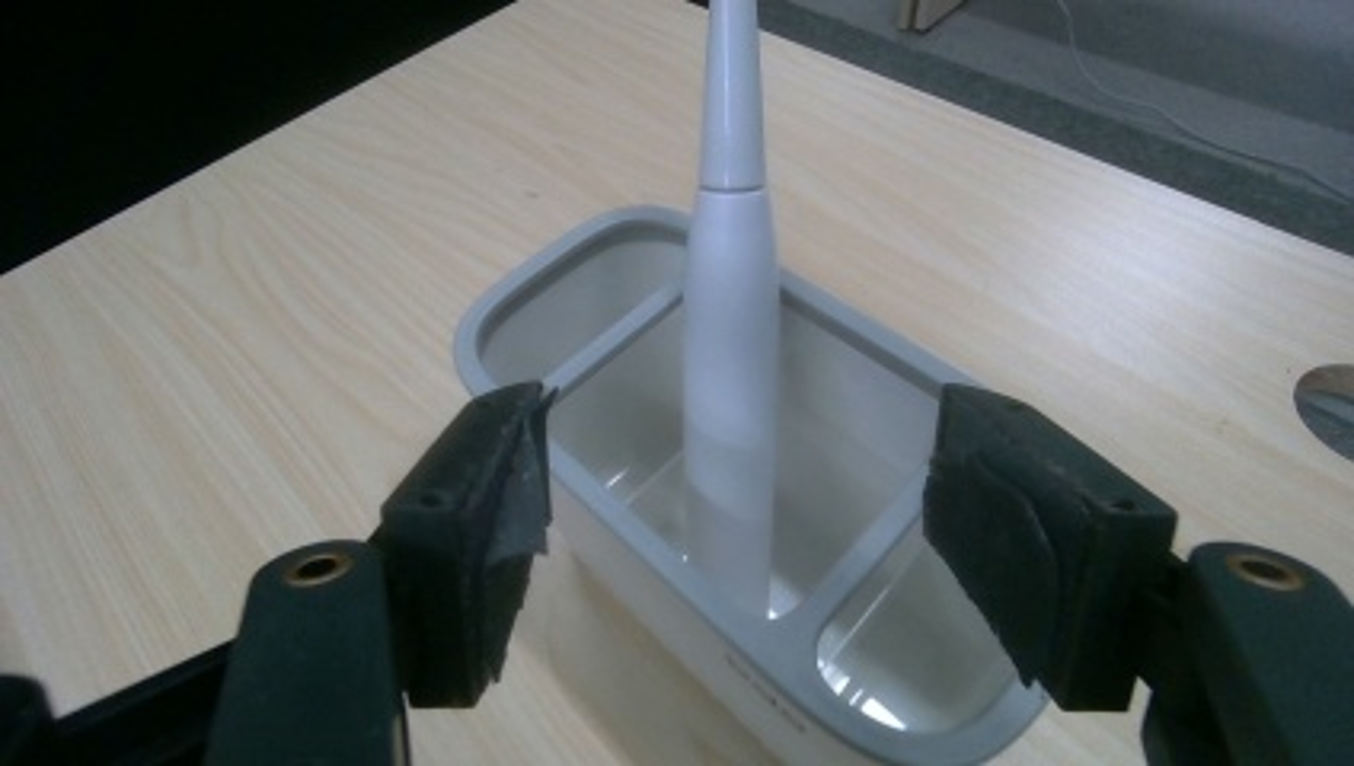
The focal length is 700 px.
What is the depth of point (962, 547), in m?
0.09
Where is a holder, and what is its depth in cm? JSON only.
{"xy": [640, 320], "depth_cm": 17.2}
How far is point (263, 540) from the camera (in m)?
0.27
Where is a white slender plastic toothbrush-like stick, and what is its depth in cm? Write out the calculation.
Position in the image: (729, 368)
Endpoints: (688, 307), (777, 307)
Apparent size = 777 − 688 = 89 px
Actual size ≈ 2.1 cm
Depth = focal length × actual size / apparent size = 700 × 2.1 / 89 = 16.5 cm
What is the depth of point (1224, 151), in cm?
137.4
